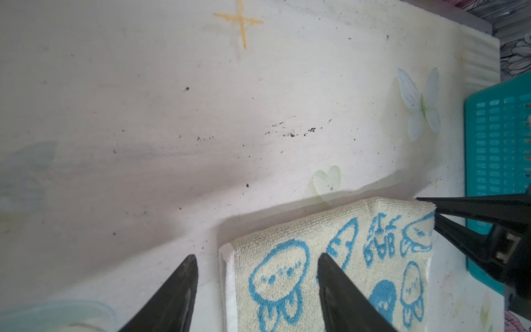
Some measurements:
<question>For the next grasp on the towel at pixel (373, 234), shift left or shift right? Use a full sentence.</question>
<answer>In this image, the towel at pixel (373, 234) sits on the gripper's right.</answer>
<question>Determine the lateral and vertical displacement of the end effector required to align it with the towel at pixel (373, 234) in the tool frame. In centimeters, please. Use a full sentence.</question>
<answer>The alignment correction needed for the towel at pixel (373, 234) in gripper coordinates is 11.4 centimeters right and 5.5 centimeters down.</answer>
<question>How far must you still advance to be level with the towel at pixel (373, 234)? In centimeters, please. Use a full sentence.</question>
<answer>Only counting the approach direction, the towel at pixel (373, 234) is forward of the fingertip plane by 7.0 centimeters.</answer>
